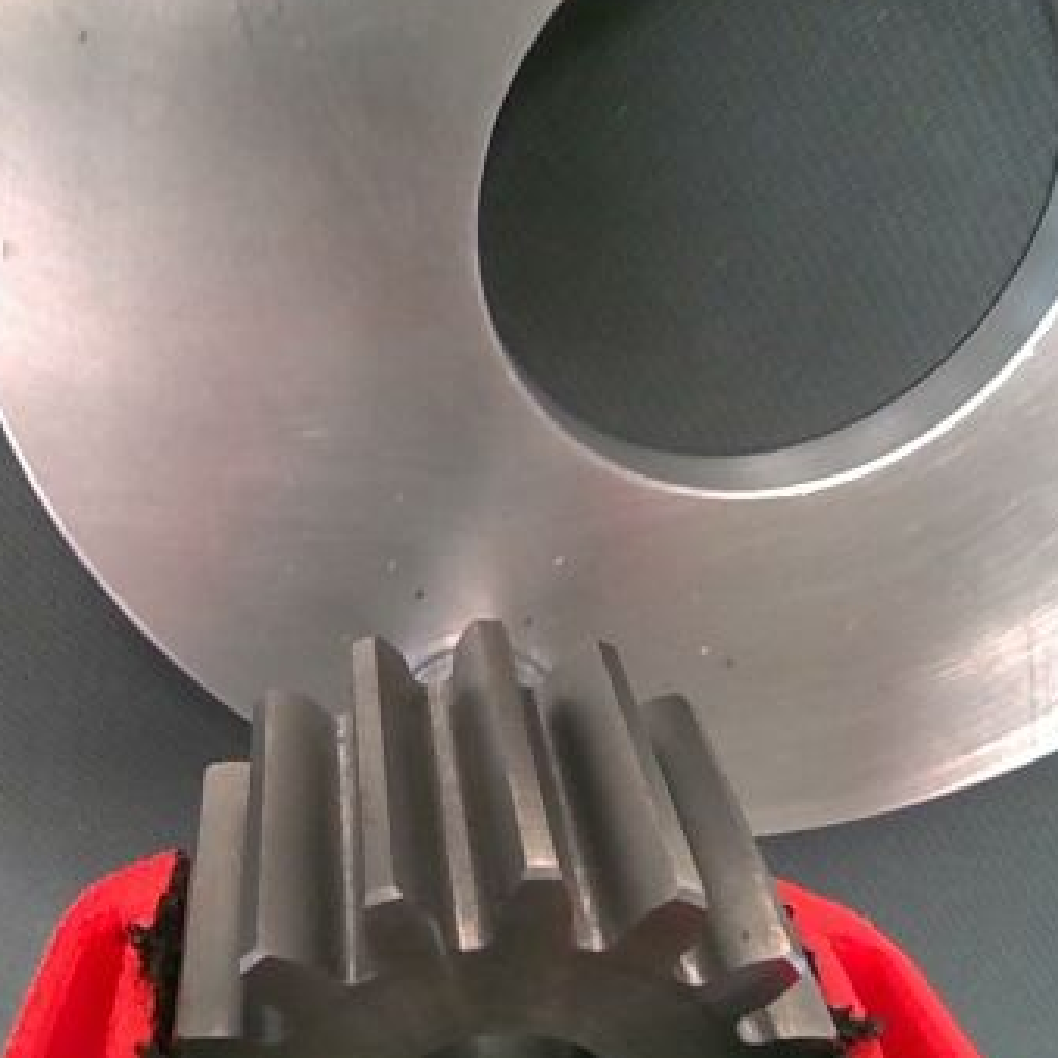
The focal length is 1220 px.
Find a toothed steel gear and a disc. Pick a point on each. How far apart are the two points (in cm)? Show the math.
Toothed steel gear: at (497, 1003), depth ≈ 7.4 cm
Disc: at (220, 76), depth ≈ 9.2 cm
Gap across the image ≈ 6.7 cm
Depth gap = 9.2 - 7.4 = 1.8 cm
Total distance = √(gap across the image² + depth gap²) = √(6.7² + 1.8²) = 6.9 cm
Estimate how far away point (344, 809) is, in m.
0.082
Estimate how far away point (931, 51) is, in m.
0.096
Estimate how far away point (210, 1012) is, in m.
0.074
